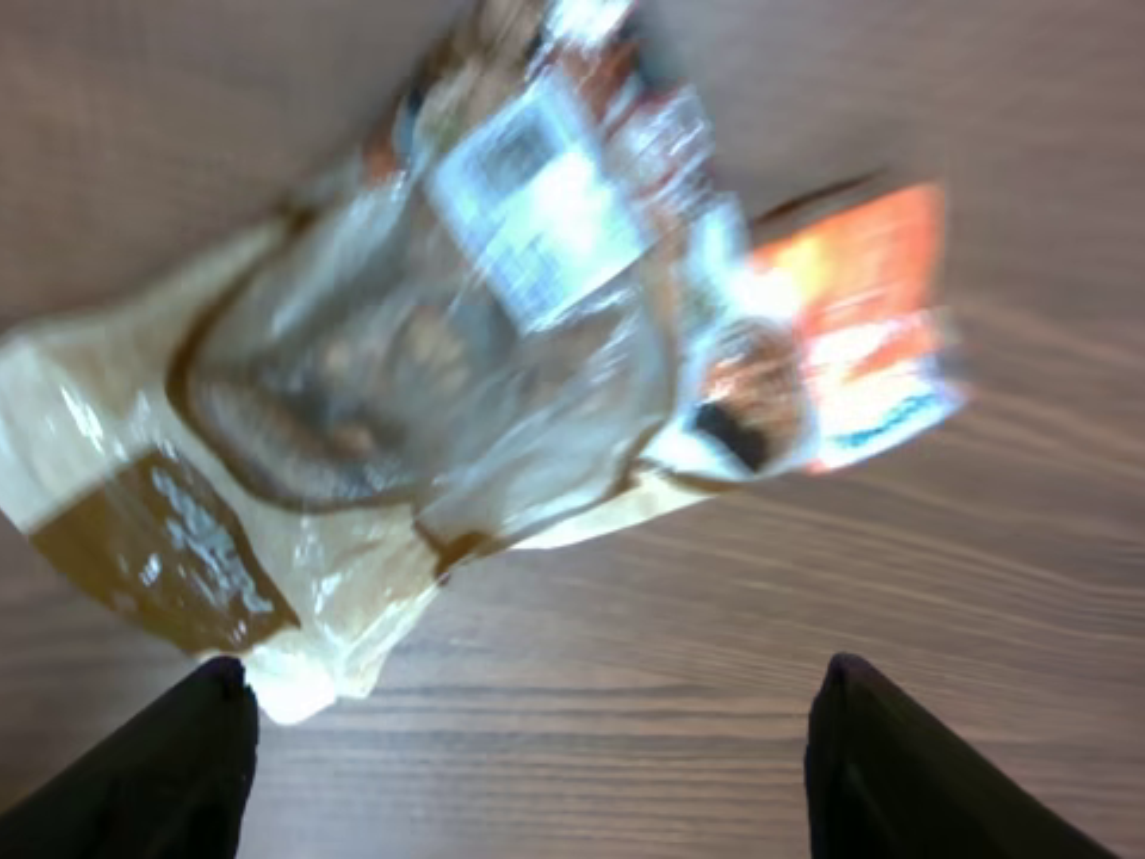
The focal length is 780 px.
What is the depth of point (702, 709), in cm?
29.8
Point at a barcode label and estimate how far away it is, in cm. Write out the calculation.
Position in the image: (525, 199)
Opposite edges: (484, 124), (599, 285)
Apparent size = sqrt((599 - 484)^2 + (285 - 124)^2) = 198 px
Actual size: about 5.0 cm
Depth = focal length * actual size / apparent size = 780 * 5.0 / 198 = 19.7 cm
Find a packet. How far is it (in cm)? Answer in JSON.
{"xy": [483, 359], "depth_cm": 21.2}
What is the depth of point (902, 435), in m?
0.231
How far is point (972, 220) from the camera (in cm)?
23.6
